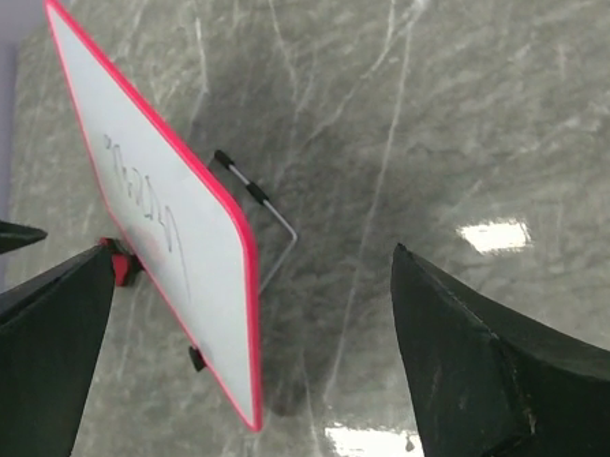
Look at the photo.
| sensor-to-point (343, 397) distance | 46.1 centimeters |
| range to point (266, 276) | 52.2 centimeters |
| estimated 3D distance, point (41, 8) to point (396, 97) | 68.8 centimeters |
| point (303, 247) distance to camera | 50.0 centimeters |
| distance from camera to point (396, 97) | 45.8 centimeters |
| camera range to point (41, 8) | 83.8 centimeters |
| depth to point (120, 244) | 66.1 centimeters |
